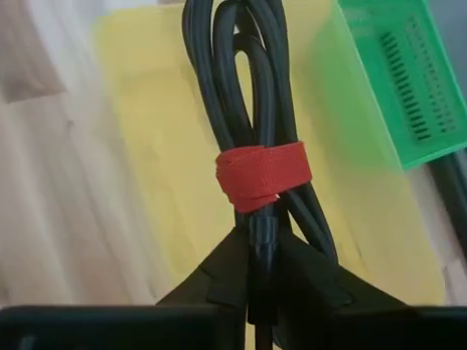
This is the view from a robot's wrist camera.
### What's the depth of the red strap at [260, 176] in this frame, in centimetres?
Close to 8.3 cm.

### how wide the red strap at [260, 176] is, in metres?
0.015 m wide.

